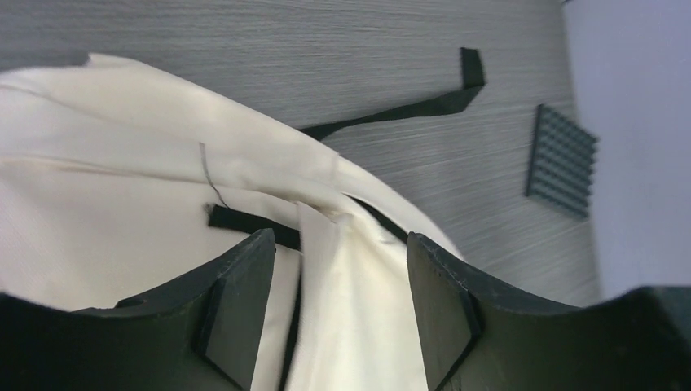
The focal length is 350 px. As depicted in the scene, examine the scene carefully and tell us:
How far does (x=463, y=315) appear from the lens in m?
0.080

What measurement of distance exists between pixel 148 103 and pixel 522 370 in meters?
0.249

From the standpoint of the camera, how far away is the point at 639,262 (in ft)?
1.641

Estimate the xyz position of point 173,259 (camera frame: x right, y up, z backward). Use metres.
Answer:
(-0.113, -0.042, -0.230)

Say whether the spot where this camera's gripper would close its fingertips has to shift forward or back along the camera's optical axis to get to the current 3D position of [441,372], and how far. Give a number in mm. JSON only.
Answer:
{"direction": "back", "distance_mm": 50}

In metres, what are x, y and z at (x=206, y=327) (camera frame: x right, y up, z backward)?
(-0.031, -0.029, -0.078)

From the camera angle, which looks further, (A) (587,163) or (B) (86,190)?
(A) (587,163)

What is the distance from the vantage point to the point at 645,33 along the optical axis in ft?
1.471

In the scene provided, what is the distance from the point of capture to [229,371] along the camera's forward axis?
0.093m

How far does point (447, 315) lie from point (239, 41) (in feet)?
0.897

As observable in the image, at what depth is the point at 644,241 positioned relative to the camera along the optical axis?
491 mm

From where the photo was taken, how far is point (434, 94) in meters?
0.381

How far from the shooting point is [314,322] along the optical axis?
0.242 meters

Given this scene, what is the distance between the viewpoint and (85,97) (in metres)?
0.216

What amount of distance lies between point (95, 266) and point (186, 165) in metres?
0.081

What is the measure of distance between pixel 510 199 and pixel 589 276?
204 mm

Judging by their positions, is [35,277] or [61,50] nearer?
[35,277]

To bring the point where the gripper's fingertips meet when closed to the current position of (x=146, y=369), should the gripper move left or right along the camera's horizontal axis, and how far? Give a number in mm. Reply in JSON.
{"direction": "left", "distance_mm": 30}

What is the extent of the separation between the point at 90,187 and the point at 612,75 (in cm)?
61.8

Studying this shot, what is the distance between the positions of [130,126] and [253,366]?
18.4cm

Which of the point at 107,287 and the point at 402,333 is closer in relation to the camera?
the point at 107,287

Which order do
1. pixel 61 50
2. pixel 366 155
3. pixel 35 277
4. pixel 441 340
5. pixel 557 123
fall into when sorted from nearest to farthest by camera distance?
pixel 441 340
pixel 35 277
pixel 61 50
pixel 366 155
pixel 557 123

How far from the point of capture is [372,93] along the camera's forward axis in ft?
1.127

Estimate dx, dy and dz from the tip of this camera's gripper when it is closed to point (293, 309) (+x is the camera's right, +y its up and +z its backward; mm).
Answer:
(-33, -62, -98)

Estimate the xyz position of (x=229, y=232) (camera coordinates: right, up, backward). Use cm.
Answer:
(-8.0, -2.5, -24.3)

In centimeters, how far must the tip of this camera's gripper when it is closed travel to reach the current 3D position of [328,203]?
10.7

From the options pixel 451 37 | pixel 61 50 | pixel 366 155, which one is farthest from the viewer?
pixel 451 37
